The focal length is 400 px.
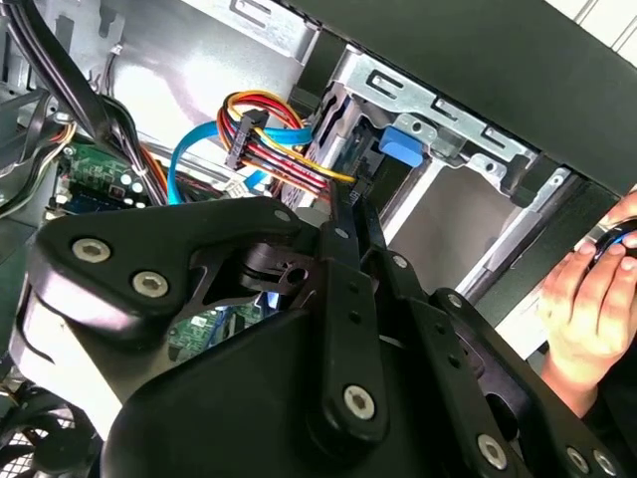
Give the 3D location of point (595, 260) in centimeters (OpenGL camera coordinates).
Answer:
(25.7, -2.2, -35.9)

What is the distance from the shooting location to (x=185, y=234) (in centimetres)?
8.6

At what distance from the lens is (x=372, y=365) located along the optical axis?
2.86 inches

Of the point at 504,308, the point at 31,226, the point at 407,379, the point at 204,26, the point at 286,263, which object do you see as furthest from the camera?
the point at 31,226

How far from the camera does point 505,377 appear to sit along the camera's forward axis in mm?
98

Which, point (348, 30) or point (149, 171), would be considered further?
point (149, 171)

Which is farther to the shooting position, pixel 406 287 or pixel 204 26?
pixel 204 26

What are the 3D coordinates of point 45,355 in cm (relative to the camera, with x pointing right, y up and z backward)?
(-5.2, -2.3, -7.5)

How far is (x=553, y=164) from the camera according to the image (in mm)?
145

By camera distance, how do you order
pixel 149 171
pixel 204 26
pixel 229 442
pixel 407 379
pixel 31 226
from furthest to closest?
pixel 31 226 → pixel 204 26 → pixel 149 171 → pixel 407 379 → pixel 229 442

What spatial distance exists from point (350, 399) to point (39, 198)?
1.123ft

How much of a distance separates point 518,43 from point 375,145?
0.058 meters

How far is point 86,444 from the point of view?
0.327 m

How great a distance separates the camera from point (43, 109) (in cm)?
20.3

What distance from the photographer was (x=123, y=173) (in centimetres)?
29.6

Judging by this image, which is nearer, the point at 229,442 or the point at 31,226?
the point at 229,442

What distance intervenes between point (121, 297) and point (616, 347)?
42.8cm

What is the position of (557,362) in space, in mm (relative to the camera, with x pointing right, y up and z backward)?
(265, -139, -430)

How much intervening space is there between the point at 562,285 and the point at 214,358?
39.6 cm

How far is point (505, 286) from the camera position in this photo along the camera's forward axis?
0.559ft

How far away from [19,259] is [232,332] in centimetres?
18.2

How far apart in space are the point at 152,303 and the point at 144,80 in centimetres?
26.2

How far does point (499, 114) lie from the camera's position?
5.14 inches
